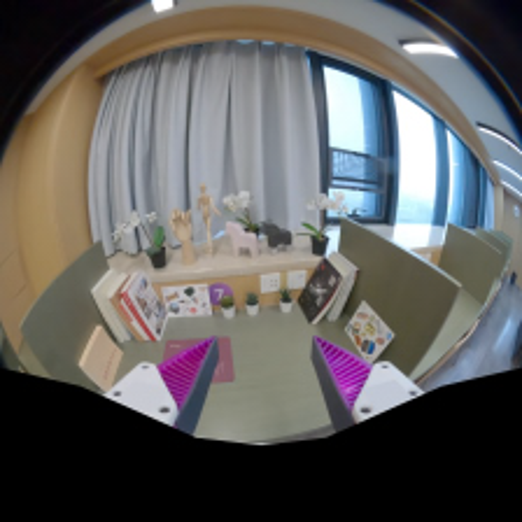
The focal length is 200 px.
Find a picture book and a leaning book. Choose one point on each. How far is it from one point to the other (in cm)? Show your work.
Picture book: pixel (322, 287), depth ≈ 81.2 cm
Leaning book: pixel (122, 299), depth ≈ 62.4 cm
Offset in the image plane ≈ 77.5 cm
Depth offset = 81.2 - 62.4 = 18.8 cm
Straight-line distance = √(offset in the image plane² + depth offset²) = √(77.5² + 18.8²) = 79.7 cm
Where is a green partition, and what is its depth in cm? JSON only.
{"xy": [401, 285], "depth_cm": 50.4}
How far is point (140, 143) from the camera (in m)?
0.824
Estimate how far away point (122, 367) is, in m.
0.556
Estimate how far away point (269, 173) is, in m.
1.074
